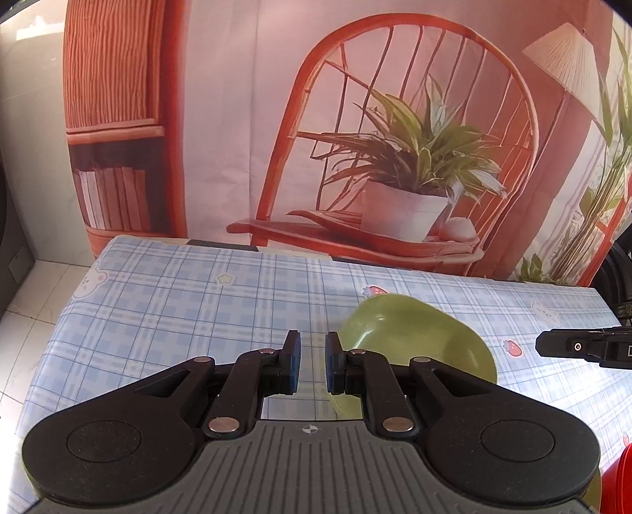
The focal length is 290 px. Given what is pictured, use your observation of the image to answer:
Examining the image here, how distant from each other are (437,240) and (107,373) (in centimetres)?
49.0

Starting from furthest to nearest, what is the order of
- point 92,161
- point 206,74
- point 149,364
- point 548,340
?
point 92,161, point 206,74, point 149,364, point 548,340

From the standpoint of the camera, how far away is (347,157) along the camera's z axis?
1.205ft

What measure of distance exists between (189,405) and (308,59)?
348 mm

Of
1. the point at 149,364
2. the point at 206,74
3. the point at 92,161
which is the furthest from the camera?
the point at 92,161

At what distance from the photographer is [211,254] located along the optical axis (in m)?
0.326

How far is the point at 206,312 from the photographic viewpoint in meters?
0.259

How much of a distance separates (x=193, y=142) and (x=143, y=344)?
255 mm

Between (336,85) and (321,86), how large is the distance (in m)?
0.018

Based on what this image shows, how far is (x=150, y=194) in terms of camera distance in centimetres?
36.8

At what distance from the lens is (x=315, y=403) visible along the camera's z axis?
210mm

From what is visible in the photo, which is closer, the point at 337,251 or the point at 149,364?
the point at 149,364

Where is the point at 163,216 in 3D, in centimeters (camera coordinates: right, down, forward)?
(-21.6, -7.5, 39.3)

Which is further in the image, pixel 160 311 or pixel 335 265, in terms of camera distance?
pixel 335 265

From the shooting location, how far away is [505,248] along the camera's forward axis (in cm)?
50.6

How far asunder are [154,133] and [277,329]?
0.958ft

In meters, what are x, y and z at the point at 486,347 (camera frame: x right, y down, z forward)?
(0.167, 0.076, 0.237)

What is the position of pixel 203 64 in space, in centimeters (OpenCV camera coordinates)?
(-12.5, -23.7, 26.9)

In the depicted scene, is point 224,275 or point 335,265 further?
point 335,265

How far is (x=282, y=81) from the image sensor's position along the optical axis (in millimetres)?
296

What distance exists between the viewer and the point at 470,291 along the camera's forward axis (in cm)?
35.6

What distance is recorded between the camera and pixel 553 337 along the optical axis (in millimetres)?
156

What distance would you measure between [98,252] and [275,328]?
1.289 feet
